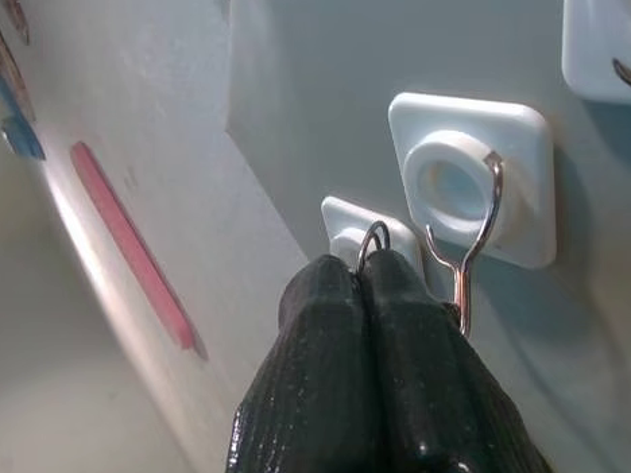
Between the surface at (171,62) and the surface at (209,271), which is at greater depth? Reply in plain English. Between the surface at (171,62) and the surface at (209,271), the more distant from the lens is the surface at (209,271).
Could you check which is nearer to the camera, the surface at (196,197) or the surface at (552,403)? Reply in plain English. Of the two, the surface at (196,197) and the surface at (552,403), the one nearest the camera is the surface at (552,403).
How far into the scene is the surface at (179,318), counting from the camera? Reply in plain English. Looking through the camera, the surface at (179,318) is about 58.1 cm away.
